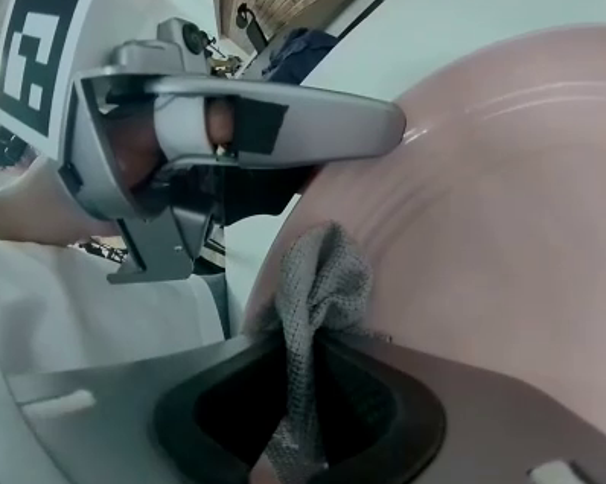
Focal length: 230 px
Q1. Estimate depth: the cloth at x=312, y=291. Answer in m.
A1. 0.106 meters

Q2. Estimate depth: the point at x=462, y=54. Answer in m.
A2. 0.114 meters

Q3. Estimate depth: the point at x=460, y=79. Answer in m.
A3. 0.075 meters

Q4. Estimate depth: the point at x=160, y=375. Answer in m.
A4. 0.061 meters

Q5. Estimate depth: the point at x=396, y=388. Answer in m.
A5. 0.061 meters

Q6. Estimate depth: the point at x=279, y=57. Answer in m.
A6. 0.557 meters

